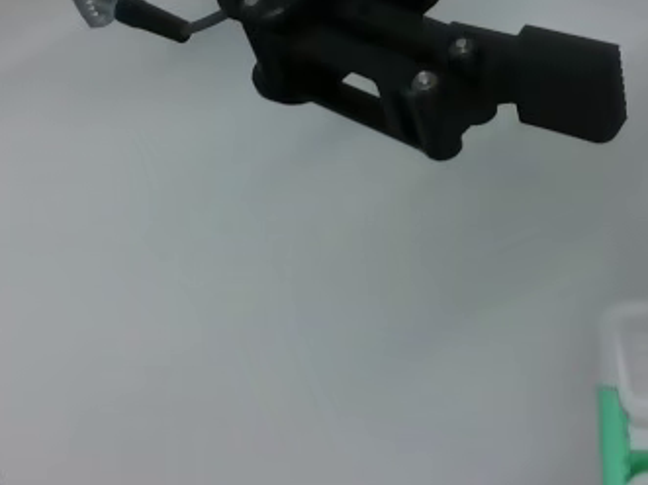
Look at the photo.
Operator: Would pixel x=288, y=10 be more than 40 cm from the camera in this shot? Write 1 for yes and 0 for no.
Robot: 0
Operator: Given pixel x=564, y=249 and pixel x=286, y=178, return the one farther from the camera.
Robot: Pixel x=286, y=178 lies farther out.
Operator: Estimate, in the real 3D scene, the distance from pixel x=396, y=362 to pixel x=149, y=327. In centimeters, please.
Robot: That's roughly 8.9 cm.
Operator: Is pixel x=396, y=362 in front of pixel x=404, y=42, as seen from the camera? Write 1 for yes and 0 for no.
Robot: 0
